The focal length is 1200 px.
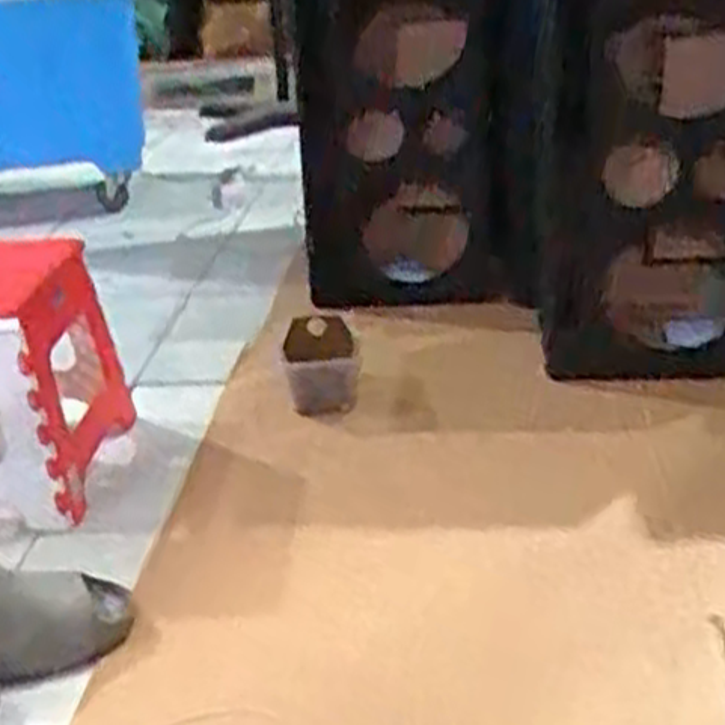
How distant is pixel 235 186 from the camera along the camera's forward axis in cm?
247.3

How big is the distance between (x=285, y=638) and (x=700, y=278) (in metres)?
0.768

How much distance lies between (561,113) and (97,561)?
790 millimetres

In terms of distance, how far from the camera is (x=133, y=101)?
2.487 metres

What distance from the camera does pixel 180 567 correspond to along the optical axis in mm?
1251

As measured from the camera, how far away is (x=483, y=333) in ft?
5.477

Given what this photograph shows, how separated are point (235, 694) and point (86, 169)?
1.675 m

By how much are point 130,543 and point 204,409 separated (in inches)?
14.30

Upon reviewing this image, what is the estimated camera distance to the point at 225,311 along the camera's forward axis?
1974 mm

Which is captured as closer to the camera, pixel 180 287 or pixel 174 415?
pixel 174 415

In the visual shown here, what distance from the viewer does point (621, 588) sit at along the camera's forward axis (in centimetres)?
118.6

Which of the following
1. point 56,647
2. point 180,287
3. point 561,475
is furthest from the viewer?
point 180,287

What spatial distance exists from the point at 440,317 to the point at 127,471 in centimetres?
57.2

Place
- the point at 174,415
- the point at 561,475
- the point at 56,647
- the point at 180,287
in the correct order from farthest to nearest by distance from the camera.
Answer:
the point at 180,287, the point at 174,415, the point at 561,475, the point at 56,647

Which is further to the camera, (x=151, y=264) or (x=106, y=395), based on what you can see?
(x=151, y=264)

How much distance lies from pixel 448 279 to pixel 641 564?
75.7 centimetres

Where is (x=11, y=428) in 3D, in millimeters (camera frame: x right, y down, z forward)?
(-371, 70, 1255)

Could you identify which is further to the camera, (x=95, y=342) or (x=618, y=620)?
(x=95, y=342)

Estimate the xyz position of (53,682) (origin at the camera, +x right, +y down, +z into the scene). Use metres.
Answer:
(-0.279, 0.288, 1.063)

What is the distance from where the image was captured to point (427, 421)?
1517mm

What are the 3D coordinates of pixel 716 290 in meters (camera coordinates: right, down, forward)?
(0.448, -0.091, 1.529)

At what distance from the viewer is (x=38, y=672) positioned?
107.3 centimetres

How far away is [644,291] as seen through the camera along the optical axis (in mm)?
1626
